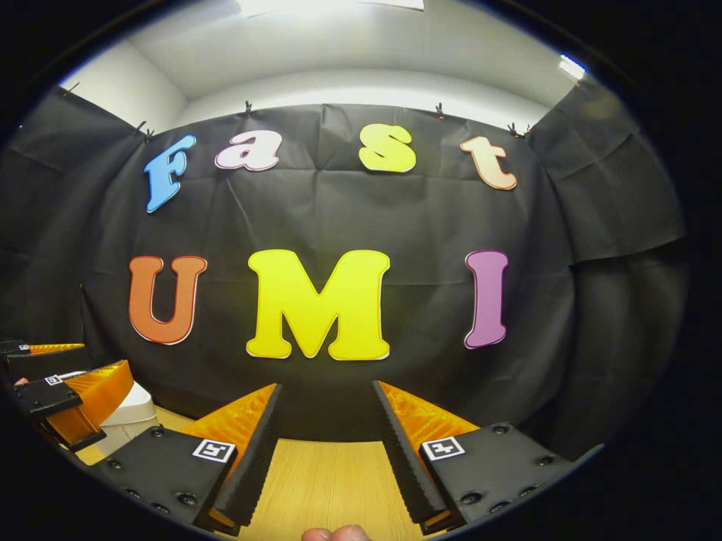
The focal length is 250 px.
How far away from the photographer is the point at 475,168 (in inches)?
29.20

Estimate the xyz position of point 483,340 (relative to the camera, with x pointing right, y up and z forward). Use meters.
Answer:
(0.360, -0.219, 0.599)

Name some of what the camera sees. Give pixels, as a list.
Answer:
- bin (134, 412)

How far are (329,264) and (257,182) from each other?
1.225 ft

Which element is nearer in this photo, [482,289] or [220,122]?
[482,289]

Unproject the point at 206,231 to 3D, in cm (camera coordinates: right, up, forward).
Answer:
(-46.4, 14.0, 61.1)

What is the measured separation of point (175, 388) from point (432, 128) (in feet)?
4.646

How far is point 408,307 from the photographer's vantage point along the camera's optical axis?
0.603 metres

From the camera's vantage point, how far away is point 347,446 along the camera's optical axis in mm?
553

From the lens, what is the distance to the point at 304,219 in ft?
2.089

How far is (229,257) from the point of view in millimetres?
601

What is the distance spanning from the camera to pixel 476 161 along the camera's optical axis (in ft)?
2.450

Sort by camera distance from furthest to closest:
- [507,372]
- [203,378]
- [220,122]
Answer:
[220,122] → [507,372] → [203,378]

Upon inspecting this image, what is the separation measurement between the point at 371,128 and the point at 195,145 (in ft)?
2.293

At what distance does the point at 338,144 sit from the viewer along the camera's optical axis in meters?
0.706

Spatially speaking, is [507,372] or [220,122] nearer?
[507,372]

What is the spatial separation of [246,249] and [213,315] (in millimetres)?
232

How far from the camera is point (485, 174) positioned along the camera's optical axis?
735mm
